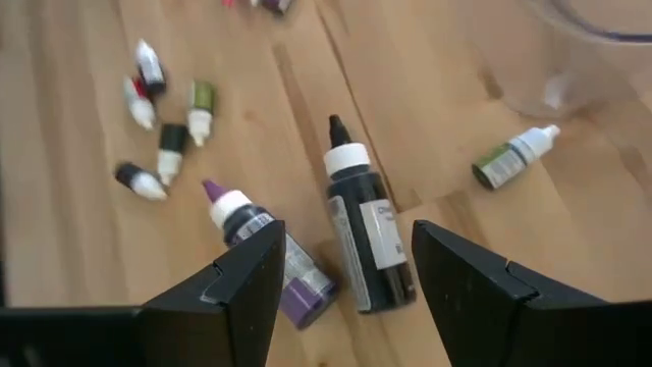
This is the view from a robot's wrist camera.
Query: What gripper opening do I need for the green bottle @ (x=509, y=158)?
Options: 30 millimeters | 17 millimeters | 52 millimeters | 91 millimeters
Result: 17 millimeters
Query: I'd like the real length of the green bottle @ (x=509, y=158), please.
Options: 50 millimeters | 101 millimeters | 204 millimeters
Result: 50 millimeters
Query: how far apart the purple-capped bottle @ (x=301, y=270) and the white collar @ (x=347, y=158)
Options: 74 millimeters | 128 millimeters
Result: 74 millimeters
